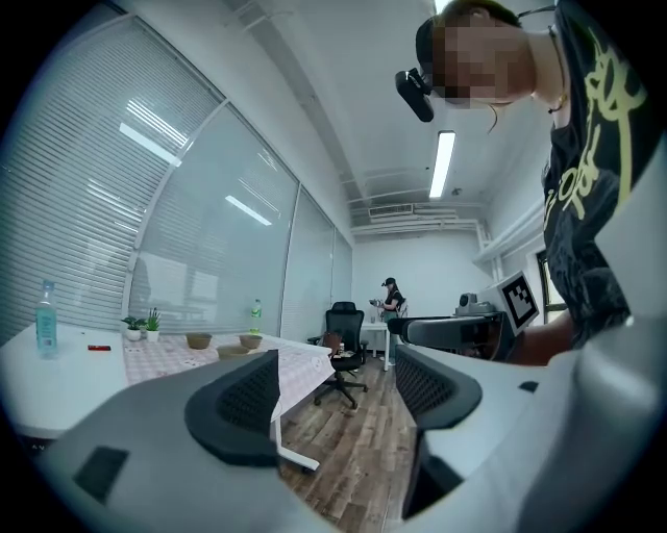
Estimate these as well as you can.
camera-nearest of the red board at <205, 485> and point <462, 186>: can't see any red board
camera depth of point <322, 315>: 7 ft
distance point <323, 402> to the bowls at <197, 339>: 5 ft
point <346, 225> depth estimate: 11 ft
